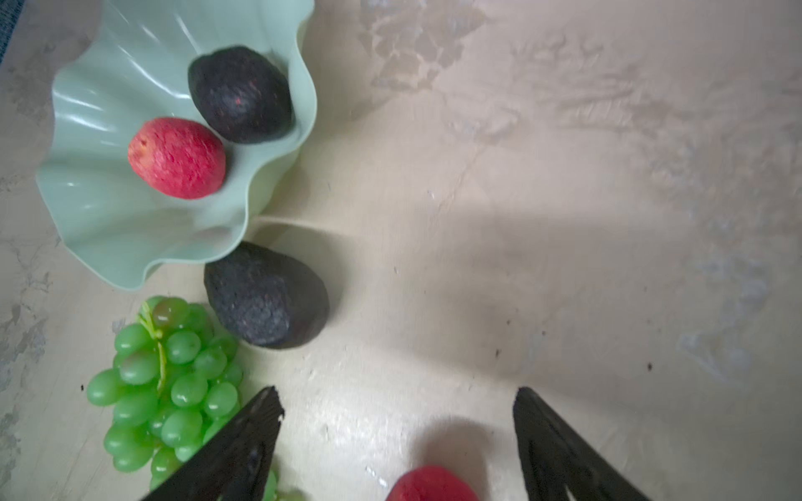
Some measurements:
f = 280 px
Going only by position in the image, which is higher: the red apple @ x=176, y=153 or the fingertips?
The red apple @ x=176, y=153 is higher in the image.
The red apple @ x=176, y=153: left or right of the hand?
Going by the photo, left.
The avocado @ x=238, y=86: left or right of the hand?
Going by the photo, left.
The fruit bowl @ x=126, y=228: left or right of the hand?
Going by the photo, left.
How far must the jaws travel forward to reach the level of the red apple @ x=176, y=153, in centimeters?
About 14.2 centimeters.
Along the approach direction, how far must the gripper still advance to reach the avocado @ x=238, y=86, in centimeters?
Close to 14.4 centimeters.
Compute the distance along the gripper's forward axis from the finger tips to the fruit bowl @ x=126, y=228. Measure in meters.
About 0.130 meters, forward only.
